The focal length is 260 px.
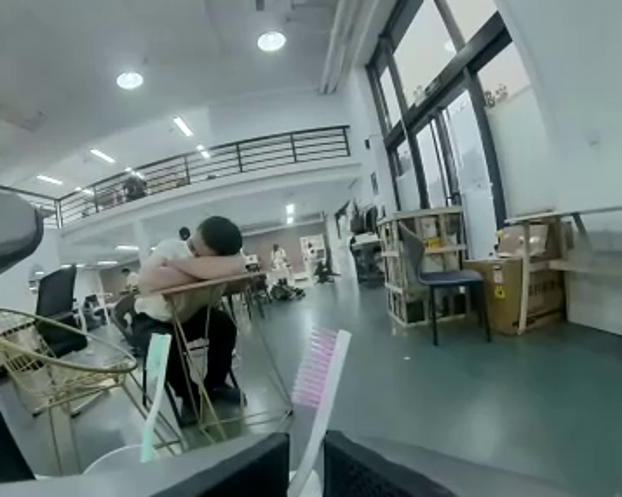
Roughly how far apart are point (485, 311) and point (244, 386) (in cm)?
157.0

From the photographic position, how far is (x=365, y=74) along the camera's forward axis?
15.735 feet

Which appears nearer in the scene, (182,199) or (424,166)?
(424,166)

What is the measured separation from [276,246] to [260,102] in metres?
3.302

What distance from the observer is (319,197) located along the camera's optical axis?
20.017 feet

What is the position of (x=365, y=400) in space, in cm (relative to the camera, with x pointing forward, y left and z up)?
(98.4, -23.5, -63.8)

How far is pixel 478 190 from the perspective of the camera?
9.149ft

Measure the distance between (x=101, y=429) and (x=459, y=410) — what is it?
1.651 metres

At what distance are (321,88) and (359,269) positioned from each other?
4.139 m

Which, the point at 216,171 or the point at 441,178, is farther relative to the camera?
the point at 216,171

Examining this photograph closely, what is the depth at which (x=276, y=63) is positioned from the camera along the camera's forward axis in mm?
5099

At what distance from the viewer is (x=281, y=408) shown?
1.024 m

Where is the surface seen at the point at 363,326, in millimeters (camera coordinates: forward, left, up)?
(2130, -447, -655)

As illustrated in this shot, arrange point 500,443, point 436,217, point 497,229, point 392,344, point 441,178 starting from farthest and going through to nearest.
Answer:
point 441,178 → point 497,229 → point 436,217 → point 392,344 → point 500,443

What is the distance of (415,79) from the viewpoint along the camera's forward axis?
3502mm

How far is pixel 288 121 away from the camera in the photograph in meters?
5.741

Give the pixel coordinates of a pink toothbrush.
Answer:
(316, 382)

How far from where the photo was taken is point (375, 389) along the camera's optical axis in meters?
1.060
